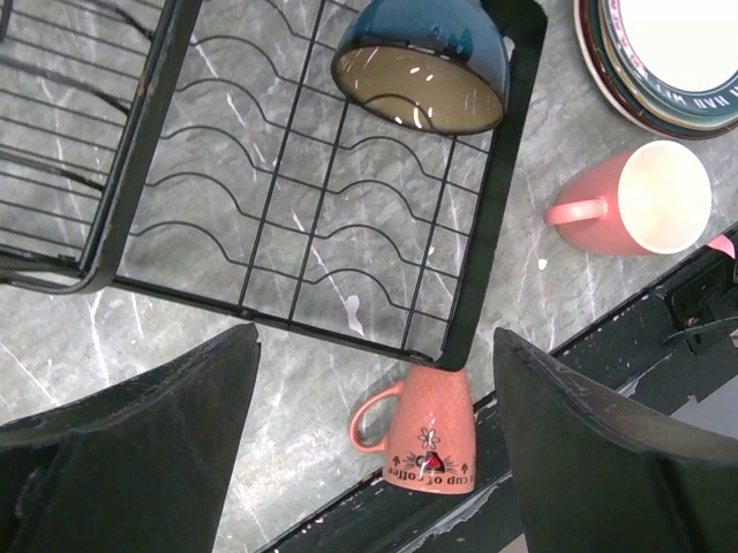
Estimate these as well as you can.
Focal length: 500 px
Should the robot move its gripper left or right to get away from the mug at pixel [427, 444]? Left.
Given the location of the mug at pixel [427, 444], what camera-frame translation (left/right, up/down, forward/back) would bring the dark blue bowl at pixel [437, 52] to it? Left: 0.1 centimetres, down: 24.6 centimetres and forward: 7.1 centimetres.
